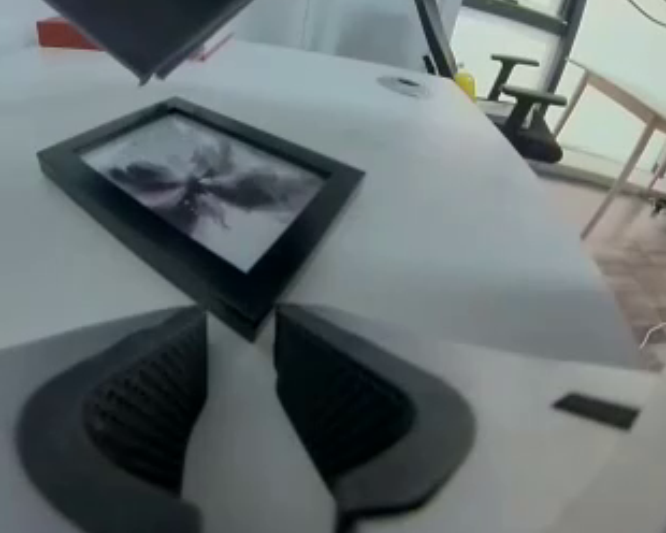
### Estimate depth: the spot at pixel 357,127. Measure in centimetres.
25.7

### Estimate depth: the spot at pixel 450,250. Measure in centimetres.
18.3

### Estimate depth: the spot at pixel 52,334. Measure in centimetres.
9.5

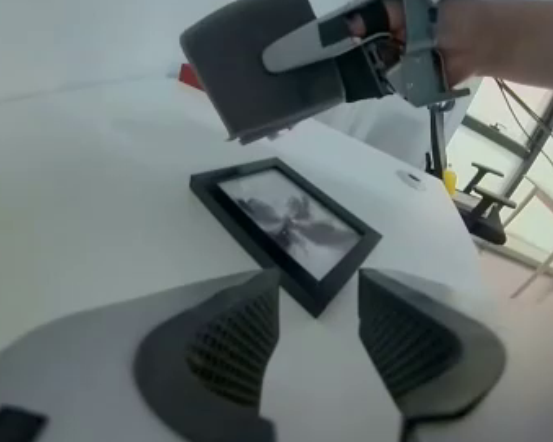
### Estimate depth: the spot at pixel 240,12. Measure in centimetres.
15.4

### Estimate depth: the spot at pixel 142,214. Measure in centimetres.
18.7

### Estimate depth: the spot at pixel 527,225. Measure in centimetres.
159.3

